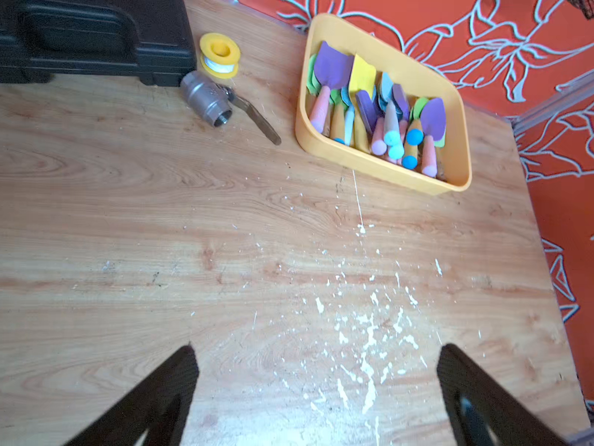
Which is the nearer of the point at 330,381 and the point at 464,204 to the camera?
the point at 330,381

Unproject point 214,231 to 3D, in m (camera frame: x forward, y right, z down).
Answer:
(0.342, -0.108, 0.010)

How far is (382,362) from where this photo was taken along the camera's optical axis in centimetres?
37.5

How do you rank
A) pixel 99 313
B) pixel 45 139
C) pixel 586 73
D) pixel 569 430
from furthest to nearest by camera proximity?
pixel 586 73
pixel 569 430
pixel 45 139
pixel 99 313

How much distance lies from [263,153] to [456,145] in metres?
0.40

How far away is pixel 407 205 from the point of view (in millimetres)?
470

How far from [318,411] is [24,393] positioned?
0.30 metres

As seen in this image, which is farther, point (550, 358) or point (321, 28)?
point (550, 358)

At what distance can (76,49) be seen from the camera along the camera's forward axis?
311 millimetres

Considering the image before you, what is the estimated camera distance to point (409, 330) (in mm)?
404

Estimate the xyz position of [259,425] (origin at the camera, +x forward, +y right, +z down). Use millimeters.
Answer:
(306, -43, 223)

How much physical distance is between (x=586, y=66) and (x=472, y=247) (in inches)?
21.24

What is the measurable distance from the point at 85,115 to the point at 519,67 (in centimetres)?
87.9

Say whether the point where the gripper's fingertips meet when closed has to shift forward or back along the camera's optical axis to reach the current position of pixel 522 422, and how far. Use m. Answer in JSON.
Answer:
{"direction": "back", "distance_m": 0.039}

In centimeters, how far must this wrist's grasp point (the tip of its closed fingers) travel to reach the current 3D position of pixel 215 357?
25.6

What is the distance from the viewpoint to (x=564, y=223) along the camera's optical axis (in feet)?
2.04

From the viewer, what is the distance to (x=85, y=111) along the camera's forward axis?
325 mm

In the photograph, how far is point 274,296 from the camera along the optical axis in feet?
1.14

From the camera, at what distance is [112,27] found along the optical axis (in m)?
0.31

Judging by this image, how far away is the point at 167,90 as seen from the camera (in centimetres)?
36.7

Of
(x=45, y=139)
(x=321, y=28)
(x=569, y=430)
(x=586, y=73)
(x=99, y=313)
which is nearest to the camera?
(x=99, y=313)

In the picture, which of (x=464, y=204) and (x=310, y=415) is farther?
(x=464, y=204)

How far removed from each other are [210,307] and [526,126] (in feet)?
3.26

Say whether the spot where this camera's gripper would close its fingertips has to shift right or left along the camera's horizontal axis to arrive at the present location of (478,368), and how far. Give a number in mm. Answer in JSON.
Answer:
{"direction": "right", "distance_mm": 49}

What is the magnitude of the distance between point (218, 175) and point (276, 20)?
0.33 meters

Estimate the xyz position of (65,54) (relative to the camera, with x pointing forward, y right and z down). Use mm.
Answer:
(296, -259, -178)

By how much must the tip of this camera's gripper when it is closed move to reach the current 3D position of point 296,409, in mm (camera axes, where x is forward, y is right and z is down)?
(226, -7, 172)
